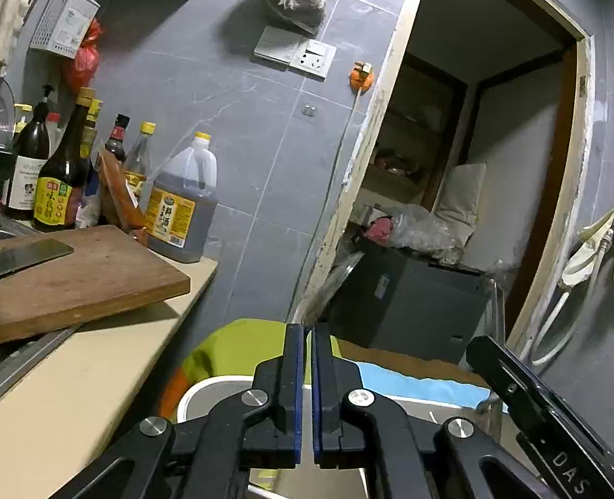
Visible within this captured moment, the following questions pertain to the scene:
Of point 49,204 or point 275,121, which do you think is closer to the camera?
point 49,204

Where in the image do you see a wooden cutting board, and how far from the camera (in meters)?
[52, 284], 0.271 meters

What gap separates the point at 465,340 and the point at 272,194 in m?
1.090

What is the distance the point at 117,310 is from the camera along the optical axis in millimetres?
293

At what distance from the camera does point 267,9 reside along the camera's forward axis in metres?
0.572

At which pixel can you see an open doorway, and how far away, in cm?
(470,168), 159.9 cm

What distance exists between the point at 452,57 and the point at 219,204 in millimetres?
1897

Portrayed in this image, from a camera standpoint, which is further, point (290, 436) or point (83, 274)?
point (83, 274)

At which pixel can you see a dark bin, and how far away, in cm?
[407, 310], 115.9 cm

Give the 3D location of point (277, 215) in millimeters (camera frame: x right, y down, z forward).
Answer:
(-63, -74, 699)

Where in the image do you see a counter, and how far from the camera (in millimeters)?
(52, 400), 168 millimeters

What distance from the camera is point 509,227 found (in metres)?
1.250

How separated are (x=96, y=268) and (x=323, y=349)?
346 mm

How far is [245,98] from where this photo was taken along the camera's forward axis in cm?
63.9

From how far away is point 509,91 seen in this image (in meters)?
1.424

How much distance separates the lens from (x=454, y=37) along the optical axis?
57.39 inches

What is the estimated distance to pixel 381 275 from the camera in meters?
1.268

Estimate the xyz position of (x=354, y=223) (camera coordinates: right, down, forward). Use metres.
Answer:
(0.293, -0.161, 1.982)

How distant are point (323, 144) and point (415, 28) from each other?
1.547 m

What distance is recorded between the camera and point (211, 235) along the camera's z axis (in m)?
0.689

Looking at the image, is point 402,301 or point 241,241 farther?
point 402,301
